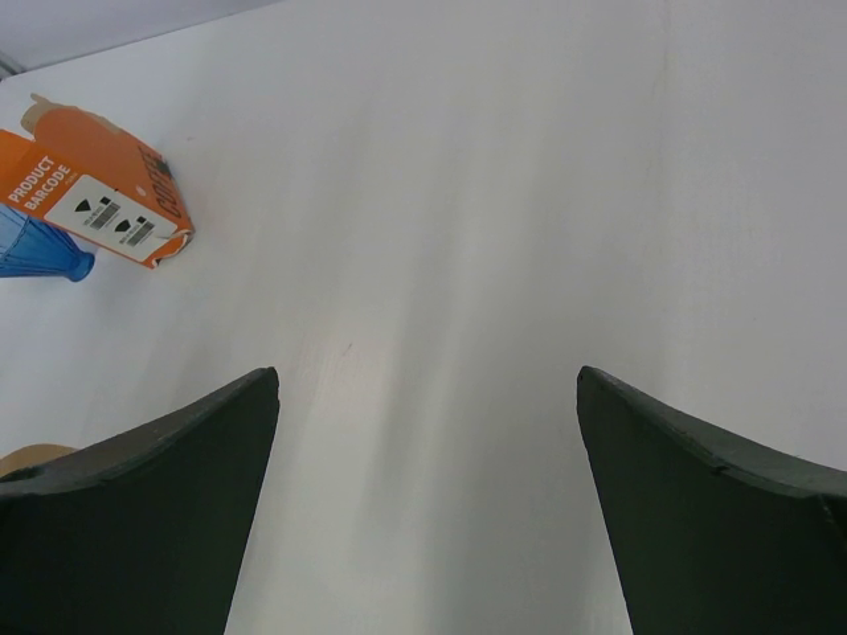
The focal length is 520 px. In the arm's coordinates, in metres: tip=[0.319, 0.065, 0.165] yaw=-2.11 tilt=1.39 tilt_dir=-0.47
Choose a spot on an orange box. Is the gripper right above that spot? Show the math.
Orange box: pixel (86, 177)
Going straight down, the gripper lands at: (529, 475)
Gap right in the picture ~ -0.277 m
Gap up in the picture ~ 0.210 m
Picture right, in the arm's axes = (cos(yaw), sin(yaw)) = (cos(-2.11), sin(-2.11)) = (-0.513, -0.858)
Picture up, in the arm's axes = (-sin(yaw), cos(yaw)) = (0.858, -0.513)
Move = gap right * picture right + gap up * picture up = -0.277 * (-0.513, -0.858) + 0.210 * (0.858, -0.513) = (0.322, 0.130) m
New position = tip + move = (0.319, 0.065) + (0.322, 0.130) = (0.641, 0.195) m
Distance to move = sqrt(0.322**2 + 0.130**2) = 0.347 m
Lined up (within 0.02 m)? 0.347 >= 0.02, so no
